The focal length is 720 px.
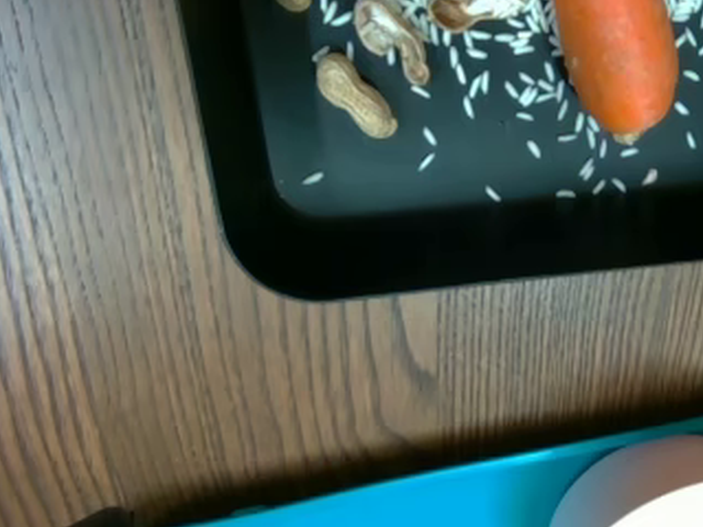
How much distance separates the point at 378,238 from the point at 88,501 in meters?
0.150

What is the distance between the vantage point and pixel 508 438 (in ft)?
0.901

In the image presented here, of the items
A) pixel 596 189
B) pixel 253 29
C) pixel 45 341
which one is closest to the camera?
pixel 253 29

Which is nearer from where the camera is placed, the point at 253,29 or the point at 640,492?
the point at 253,29

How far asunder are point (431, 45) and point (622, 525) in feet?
0.571

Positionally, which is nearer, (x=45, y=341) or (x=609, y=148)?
(x=609, y=148)

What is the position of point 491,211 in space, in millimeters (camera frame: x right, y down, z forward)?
(46, -17, 232)

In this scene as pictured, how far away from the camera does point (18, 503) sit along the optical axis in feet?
0.913

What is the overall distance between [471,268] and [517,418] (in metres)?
0.090

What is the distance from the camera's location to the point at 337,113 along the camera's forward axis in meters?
0.219

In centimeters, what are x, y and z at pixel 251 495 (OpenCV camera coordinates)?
(-3.7, 8.9, 28.1)

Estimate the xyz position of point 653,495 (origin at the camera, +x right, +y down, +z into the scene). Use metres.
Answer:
(0.106, 0.082, 0.234)

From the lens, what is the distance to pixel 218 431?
26.9 cm

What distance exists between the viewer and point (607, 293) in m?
0.250

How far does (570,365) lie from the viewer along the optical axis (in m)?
0.262

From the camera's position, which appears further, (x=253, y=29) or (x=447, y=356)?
(x=447, y=356)

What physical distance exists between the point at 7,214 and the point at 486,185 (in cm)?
14.4

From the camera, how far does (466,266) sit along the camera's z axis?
211 mm

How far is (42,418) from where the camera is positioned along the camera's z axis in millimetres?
264

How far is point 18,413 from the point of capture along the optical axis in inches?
10.34

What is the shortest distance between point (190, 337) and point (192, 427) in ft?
0.122

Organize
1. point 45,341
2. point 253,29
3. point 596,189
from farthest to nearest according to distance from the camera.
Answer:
point 45,341 > point 596,189 > point 253,29

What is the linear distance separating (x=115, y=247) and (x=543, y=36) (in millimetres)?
147
